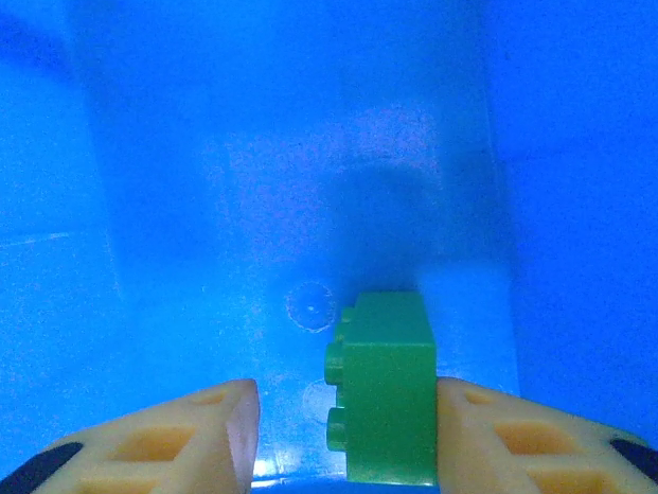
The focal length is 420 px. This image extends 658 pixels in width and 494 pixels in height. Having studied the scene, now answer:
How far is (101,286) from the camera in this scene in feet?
0.436

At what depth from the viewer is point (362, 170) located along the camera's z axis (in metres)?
0.127

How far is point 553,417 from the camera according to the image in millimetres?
69

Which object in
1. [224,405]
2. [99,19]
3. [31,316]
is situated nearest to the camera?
[224,405]

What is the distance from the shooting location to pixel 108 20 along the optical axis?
12.8 cm

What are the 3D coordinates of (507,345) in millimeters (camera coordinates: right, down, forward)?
(56, 31, 130)

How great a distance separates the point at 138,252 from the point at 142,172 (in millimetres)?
26

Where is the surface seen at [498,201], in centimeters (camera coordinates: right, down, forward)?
(5.1, -1.4, 12.4)

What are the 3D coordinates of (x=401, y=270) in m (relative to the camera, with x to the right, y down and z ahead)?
(0.023, 0.007, 0.130)

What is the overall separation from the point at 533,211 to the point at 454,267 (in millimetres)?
31

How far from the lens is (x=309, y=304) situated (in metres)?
0.135

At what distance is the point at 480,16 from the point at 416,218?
0.060 m

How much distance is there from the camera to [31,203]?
0.111 metres

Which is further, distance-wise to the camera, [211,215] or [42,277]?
[211,215]

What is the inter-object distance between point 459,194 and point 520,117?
0.028m

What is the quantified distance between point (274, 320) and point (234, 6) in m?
0.098

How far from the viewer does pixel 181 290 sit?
0.455 ft

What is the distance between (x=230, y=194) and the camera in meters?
0.133

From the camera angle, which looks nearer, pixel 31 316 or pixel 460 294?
pixel 31 316

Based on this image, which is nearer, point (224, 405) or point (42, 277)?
point (224, 405)

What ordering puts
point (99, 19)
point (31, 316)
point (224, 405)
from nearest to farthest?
1. point (224, 405)
2. point (31, 316)
3. point (99, 19)

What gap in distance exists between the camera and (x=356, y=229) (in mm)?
130

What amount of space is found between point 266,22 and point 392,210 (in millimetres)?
68
